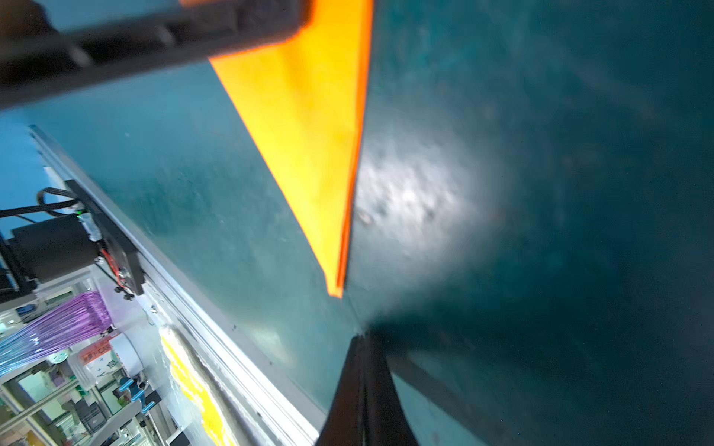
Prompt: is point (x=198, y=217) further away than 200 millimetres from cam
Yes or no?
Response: No

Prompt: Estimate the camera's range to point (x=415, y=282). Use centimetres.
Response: Around 7.6 centimetres.

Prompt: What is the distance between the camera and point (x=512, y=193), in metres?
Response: Close to 0.055 metres.

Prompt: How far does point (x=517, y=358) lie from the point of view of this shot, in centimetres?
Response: It's 6.6 centimetres away.

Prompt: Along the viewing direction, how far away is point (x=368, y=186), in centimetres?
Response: 7.5 centimetres, roughly.

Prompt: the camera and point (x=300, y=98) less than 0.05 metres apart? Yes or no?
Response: No

